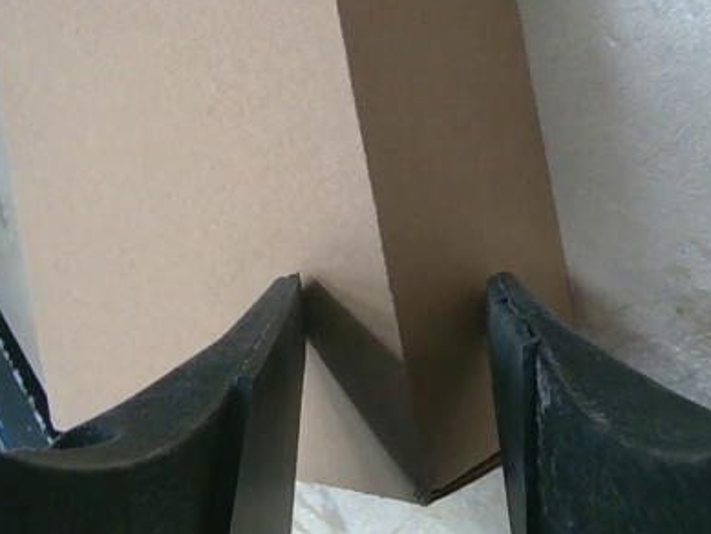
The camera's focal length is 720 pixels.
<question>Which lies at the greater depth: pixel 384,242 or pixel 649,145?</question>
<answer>Pixel 649,145 sits farther back.</answer>
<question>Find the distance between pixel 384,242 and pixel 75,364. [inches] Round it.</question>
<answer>Looks like 6 inches.</answer>
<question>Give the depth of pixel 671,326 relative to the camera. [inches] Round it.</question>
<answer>About 6 inches.</answer>
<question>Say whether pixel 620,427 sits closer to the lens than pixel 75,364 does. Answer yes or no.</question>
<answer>Yes</answer>
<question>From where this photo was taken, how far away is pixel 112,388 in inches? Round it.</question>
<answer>Somewhere near 9 inches.</answer>
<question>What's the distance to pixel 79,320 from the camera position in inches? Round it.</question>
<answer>Maybe 9 inches.</answer>
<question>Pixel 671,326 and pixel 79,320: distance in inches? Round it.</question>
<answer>Around 7 inches.</answer>
